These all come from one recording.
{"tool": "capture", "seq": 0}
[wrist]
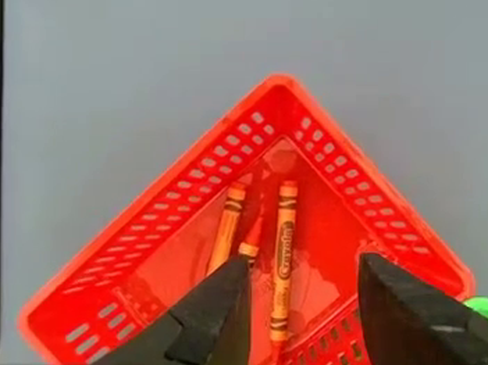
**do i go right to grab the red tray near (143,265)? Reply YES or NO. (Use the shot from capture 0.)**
NO

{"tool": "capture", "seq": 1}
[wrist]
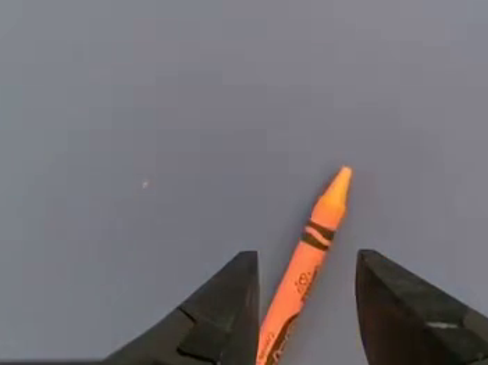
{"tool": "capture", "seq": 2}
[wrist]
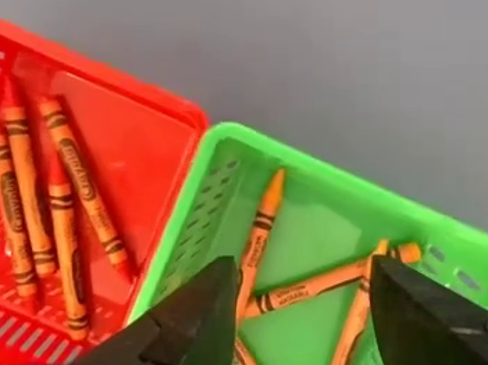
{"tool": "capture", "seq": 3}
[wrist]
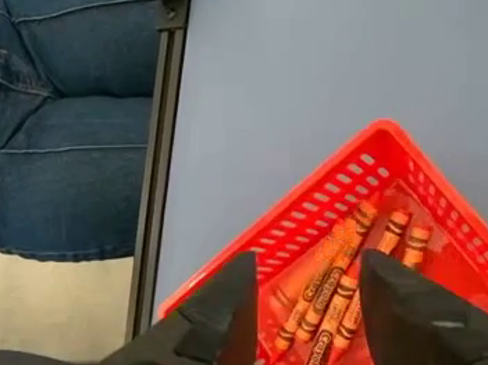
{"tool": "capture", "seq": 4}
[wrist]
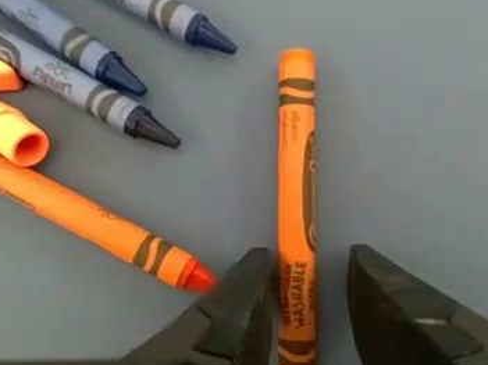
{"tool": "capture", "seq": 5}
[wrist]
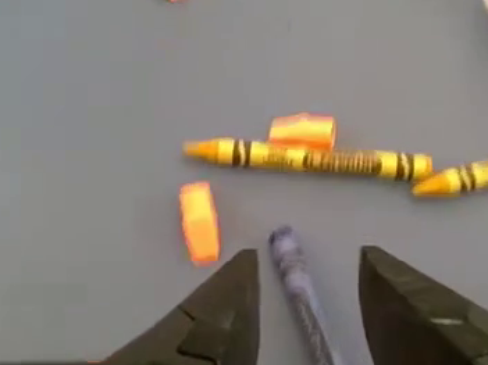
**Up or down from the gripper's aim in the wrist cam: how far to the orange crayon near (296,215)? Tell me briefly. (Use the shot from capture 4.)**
16 mm up.

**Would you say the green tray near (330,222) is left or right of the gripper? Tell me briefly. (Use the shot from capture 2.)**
Looks like right.

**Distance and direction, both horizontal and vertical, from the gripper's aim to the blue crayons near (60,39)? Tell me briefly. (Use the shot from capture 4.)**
Just 61 mm to the left and 54 mm up.

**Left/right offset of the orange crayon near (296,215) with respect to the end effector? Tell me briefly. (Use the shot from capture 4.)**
Approximately 3 mm to the left.

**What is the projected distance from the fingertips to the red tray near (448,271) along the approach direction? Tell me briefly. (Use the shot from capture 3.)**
About 101 mm along the axis.

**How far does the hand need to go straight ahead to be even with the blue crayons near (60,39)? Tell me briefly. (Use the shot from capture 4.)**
Close to 21 mm.

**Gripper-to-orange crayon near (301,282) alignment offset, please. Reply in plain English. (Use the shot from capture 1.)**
0 mm to the left and 13 mm down in the gripper's own frame.

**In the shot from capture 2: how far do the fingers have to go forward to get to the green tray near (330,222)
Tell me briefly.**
Around 88 mm forward.

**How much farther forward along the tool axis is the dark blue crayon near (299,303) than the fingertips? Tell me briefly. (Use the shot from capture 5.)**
Looks like 31 mm.

